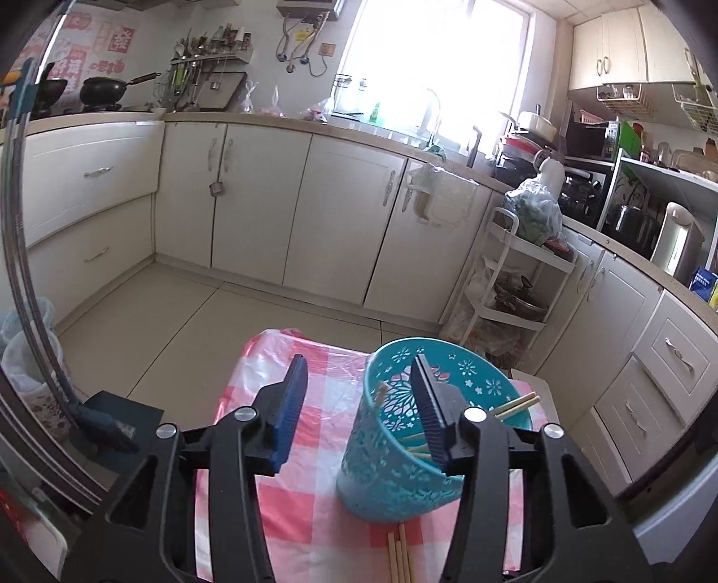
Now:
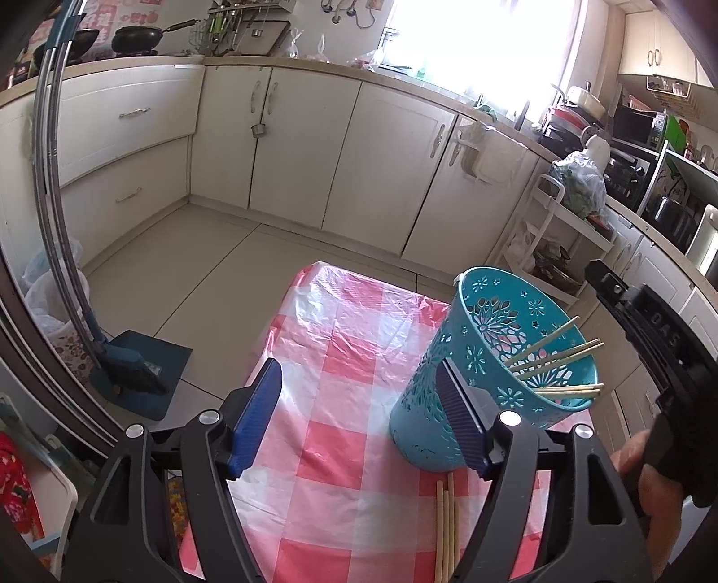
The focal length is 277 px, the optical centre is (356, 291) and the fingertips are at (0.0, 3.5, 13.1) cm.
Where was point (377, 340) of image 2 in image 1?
[322, 404]
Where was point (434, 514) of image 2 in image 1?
[387, 563]
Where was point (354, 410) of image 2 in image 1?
[301, 473]
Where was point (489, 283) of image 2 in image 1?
[412, 352]
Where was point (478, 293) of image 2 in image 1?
[401, 363]
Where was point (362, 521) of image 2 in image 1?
[316, 571]
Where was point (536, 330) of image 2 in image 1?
[471, 388]
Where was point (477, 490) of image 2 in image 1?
[432, 537]
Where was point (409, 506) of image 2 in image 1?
[361, 557]
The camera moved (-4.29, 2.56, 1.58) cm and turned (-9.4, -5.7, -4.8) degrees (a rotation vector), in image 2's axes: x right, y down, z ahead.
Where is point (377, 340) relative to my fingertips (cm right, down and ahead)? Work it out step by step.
Match in image 1: (322, 404)
Lens distortion: too large to triangulate
Depth by eye ~ 32.5 cm
Right of the camera = (x - centre x) * depth / focal length = (377 - 356) * 32.5 / 277 = 2.5 cm
Down from the camera = (y - centre y) * depth / focal length = (340 - 291) * 32.5 / 277 = 5.7 cm
From the fingertips = (right, down, depth) - fingertips = (2.5, 5.7, 32.5) - (0.0, 3.5, 13.1) = (2.5, 2.2, 19.4) cm
Is that point where the fingertips would close? no
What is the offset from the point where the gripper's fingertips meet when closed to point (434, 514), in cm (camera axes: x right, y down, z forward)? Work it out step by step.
Match in image 1: (387, 563)
Lens distortion: too large to triangulate
Depth by eye ~ 17.9 cm
Right of the camera ~ 6.9 cm
Down from the camera ~ 19.8 cm
From the fingertips = (right, down, depth) - fingertips = (6.9, 19.8, 17.9) - (0.0, 3.5, 13.1) = (6.9, 16.3, 4.8) cm
Is that point where the fingertips would close? no
